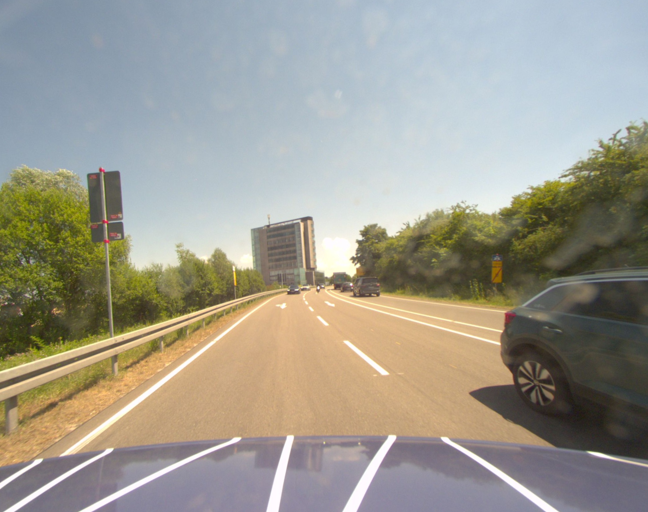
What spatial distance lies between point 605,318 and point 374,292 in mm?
23952

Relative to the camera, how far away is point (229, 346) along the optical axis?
26.1 ft

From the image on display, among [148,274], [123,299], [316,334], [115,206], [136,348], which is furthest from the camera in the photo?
[148,274]

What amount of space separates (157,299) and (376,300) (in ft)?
65.6

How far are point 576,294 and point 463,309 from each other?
163cm

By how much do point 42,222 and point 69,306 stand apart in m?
5.81

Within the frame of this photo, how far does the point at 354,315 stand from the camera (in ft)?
47.7

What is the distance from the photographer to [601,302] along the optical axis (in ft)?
13.1

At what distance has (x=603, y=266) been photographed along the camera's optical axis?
14951 millimetres

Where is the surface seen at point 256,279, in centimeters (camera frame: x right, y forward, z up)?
(-1545, 6610, -548)

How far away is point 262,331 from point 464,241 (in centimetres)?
1951

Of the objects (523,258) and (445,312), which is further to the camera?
(523,258)

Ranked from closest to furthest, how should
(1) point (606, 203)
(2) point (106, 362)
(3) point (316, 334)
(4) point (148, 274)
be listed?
(2) point (106, 362) → (3) point (316, 334) → (1) point (606, 203) → (4) point (148, 274)

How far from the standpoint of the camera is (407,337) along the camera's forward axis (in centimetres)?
870

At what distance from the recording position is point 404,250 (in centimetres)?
3972

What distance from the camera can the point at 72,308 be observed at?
17099 millimetres

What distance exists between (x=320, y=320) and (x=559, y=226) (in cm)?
1358

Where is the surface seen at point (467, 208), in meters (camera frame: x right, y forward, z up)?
(13.14, 30.44, 4.26)

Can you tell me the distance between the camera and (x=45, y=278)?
12750mm

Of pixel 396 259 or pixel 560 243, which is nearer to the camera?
pixel 560 243

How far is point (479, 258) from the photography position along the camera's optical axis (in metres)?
23.6

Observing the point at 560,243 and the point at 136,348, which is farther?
the point at 560,243

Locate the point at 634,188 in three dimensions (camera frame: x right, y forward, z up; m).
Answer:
(13.16, 14.91, 2.76)
